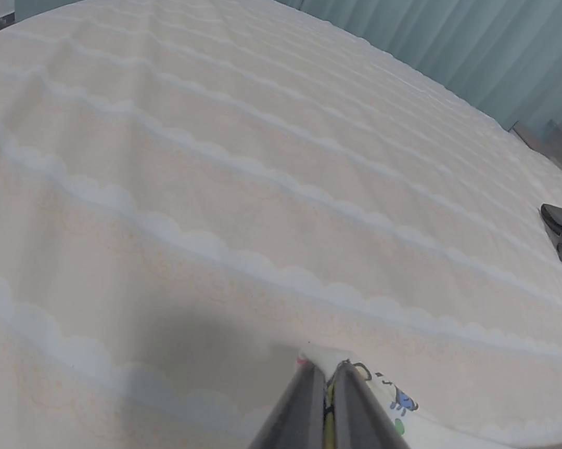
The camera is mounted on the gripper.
Question: The spot at pixel (x=179, y=243) is how far from the camera? No need to be exact.
Answer: 6 in

Question: What distance separates the spot at pixel (x=369, y=58) from the camera? No need to be exact.
Answer: 23 in

Question: Give the depth of the spot at pixel (x=290, y=11) relative to the camera. No need to be exact.
Answer: 26 in

